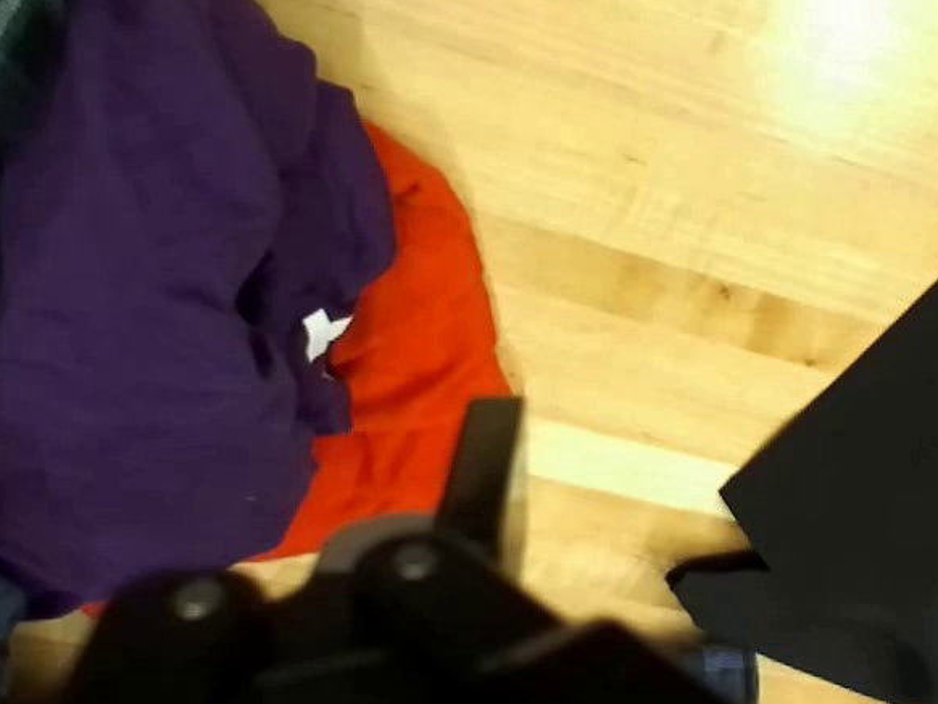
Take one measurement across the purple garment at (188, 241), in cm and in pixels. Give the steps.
True size ~ 19.9 cm
Opposite edges: (90, 599), (254, 1)
Size in pixels = sqrt((254 - 90)**2 + (599 - 1)**2) = 620 px
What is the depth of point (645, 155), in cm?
41.6
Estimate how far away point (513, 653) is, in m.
0.094
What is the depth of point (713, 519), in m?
0.501
